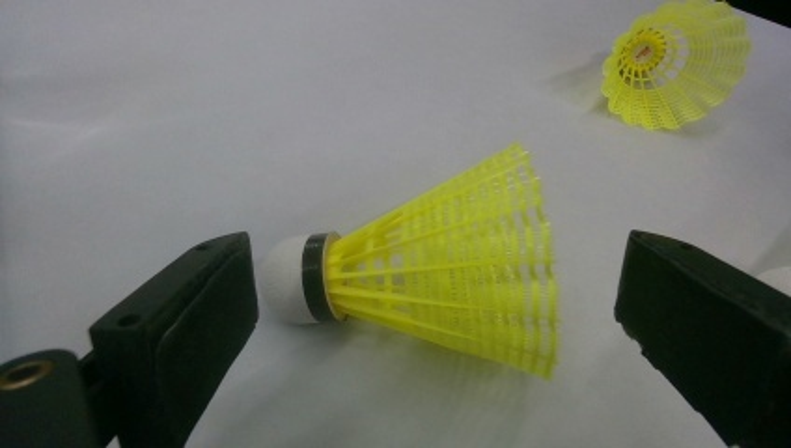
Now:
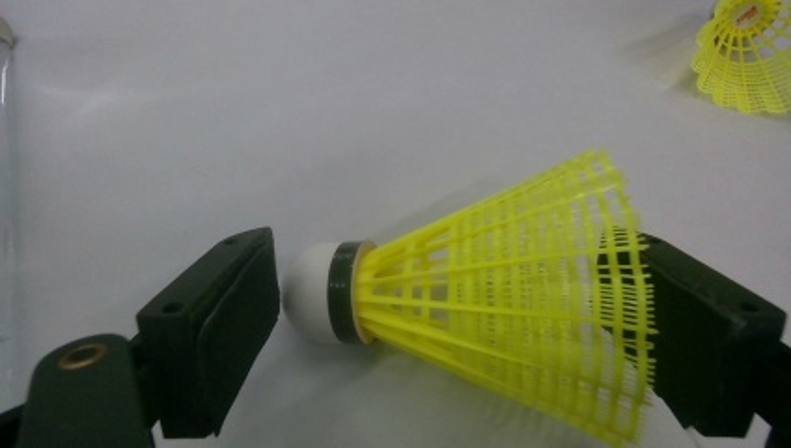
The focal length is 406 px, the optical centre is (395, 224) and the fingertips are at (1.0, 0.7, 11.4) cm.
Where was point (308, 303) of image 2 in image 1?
[284, 288]
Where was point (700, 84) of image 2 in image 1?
[611, 107]
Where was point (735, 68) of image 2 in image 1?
[638, 94]
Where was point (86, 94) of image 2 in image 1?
[74, 125]
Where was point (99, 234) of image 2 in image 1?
[85, 245]
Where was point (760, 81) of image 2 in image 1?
[658, 104]
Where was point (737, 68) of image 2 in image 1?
[640, 94]
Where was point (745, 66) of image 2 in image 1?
[645, 92]
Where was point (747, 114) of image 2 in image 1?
[650, 130]
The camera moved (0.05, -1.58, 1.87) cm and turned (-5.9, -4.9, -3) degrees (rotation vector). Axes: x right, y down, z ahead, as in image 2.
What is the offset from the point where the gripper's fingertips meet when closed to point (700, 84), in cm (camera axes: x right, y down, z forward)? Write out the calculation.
Same point in image 1: (611, 107)
Lens distortion: small
Corrected for the turn = (611, 107) rotated by (5.9, 4.9, 3) degrees = (674, 66)
Shift in x = 674 - 700 = -26 px
Pixels from centre = 674 - 395 = 279 px
Depth = (focal length * move right - pixels from centre * move ahead) / shift = (406 * 0.05 - 279 * 1.87) / (-26) = (20.3 - 521.73) / (-26) = -501.43 / (-26) = 19.3 cm
Right of the camera = (x - centre x) * depth / focal length = (700 - 395) * 19.3 / 406 = 14.5 cm
Down from the camera = (y - centre y) * depth / focal length = (84 - 224) * 19.3 / 406 = -6.7 cm
From the fingertips = (right, down, depth) - fingertips = (14.5, -6.7, 19.3) - (1.0, 0.7, 11.4) = (13.5, -7.4, 7.9) cm
Between the fingers? no
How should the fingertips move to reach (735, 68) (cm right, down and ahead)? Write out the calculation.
Same point in image 1: (638, 94)
Lens distortion: small
Corrected for the turn = (638, 94) rotated by (5.9, 4.9, 3) degrees = (707, 52)
Shift in x = 707 - 735 = -28 px
Pixels from centre = 707 - 395 = 312 px
Depth = (focal length * move right - pixels from centre * move ahead) / shift = (406 * 0.05 - 312 * 1.87) / (-28) = (20.3 - 583.44) / (-28) = -563.14 / (-28) = 20.1 cm
Right of the camera ~ 17.0 cm
Down from the camera ~ -7.8 cm
From the fingertips = (right, down, depth) - fingertips = (17.0, -7.8, 20.1) - (1.0, 0.7, 11.4) = (16.0, -8.5, 8.7) cm
Between the fingers? no
